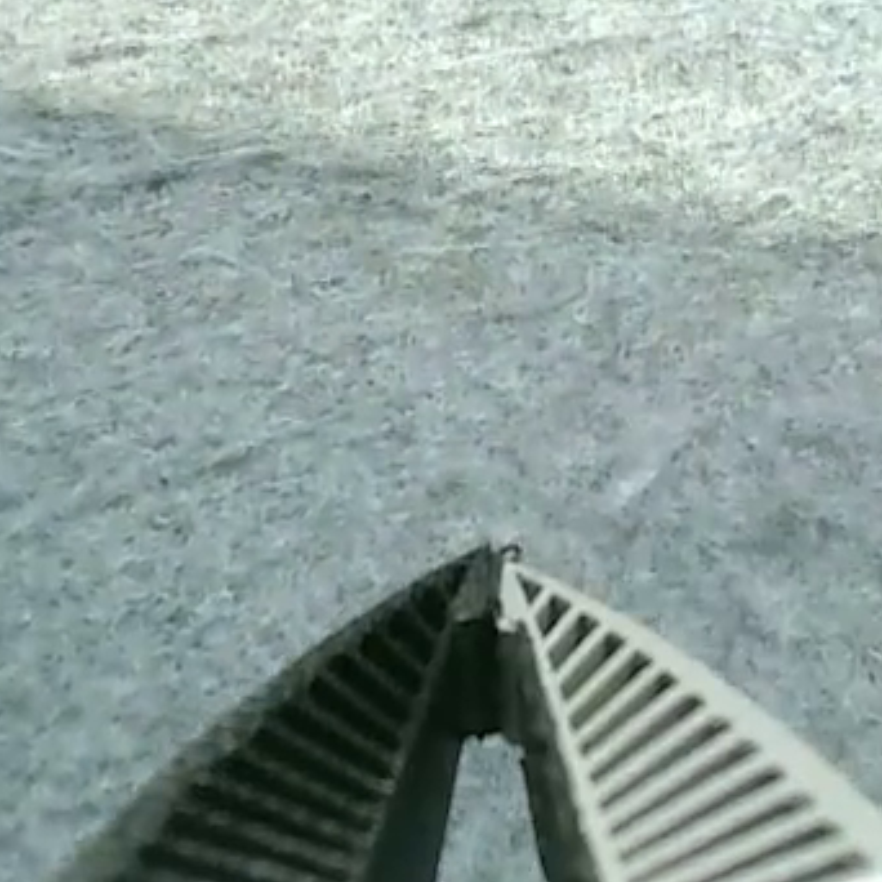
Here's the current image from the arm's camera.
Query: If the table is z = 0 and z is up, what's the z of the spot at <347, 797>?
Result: Approximately 2.5 inches
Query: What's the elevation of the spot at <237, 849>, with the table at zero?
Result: Approximately 2.7 inches
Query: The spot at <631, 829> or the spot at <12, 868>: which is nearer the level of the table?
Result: The spot at <12, 868>
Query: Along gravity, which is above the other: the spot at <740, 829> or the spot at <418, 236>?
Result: The spot at <740, 829>
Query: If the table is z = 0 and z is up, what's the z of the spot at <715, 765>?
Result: Approximately 2.5 inches
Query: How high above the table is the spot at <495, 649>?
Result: Approximately 1.6 inches
